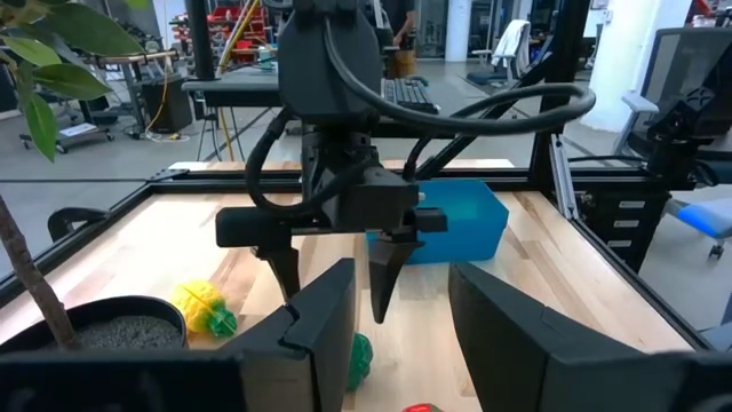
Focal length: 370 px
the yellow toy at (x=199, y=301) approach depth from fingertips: 0.263 meters
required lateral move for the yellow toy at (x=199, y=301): left
